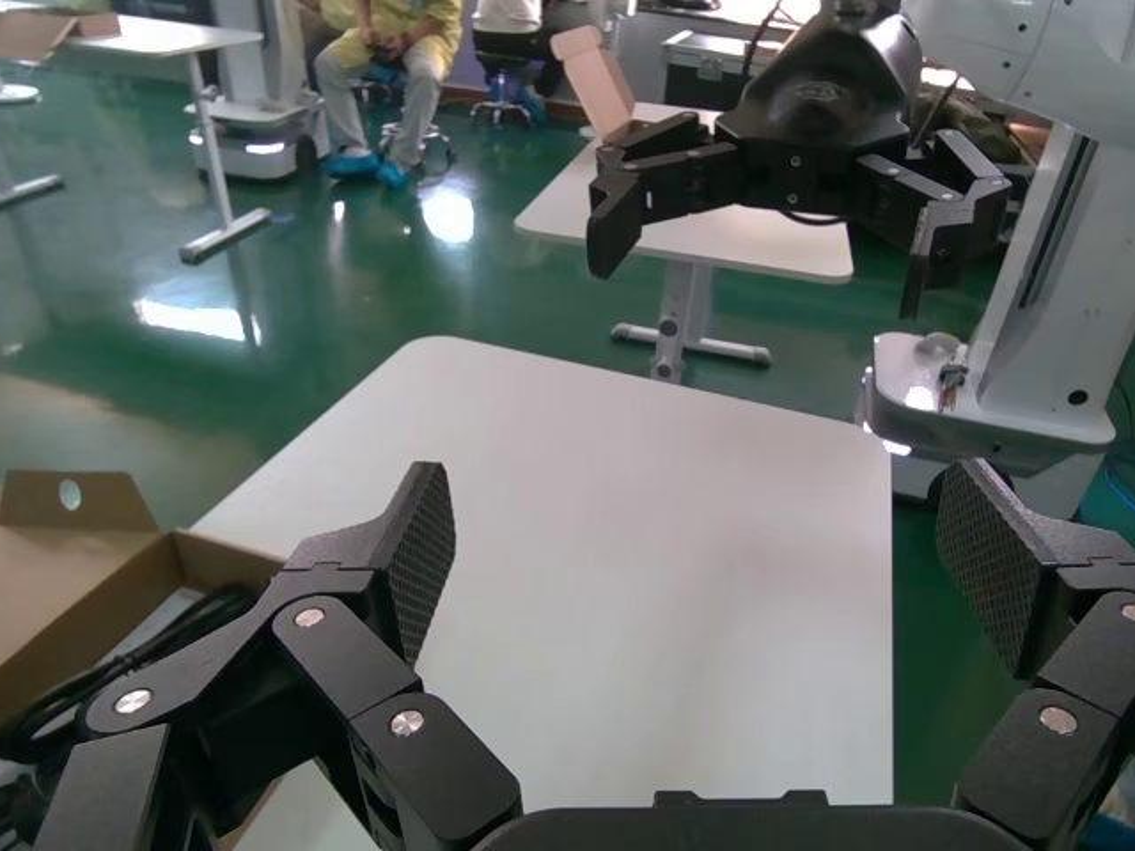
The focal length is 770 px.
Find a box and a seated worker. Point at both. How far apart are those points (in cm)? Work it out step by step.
Box: at (20, 593), depth ≈ 52.7 cm
Seated worker: at (410, 45), depth ≈ 357.7 cm
Difference in the image plane ≈ 203.5 cm
Depth difference = 357.7 - 52.7 = 305.0 cm
Straight-line distance = √(difference in the image plane² + depth difference²) = √(203.5² + 305.0²) = 366.7 cm
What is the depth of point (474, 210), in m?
3.655
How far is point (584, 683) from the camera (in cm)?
56.2
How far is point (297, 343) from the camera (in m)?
2.504
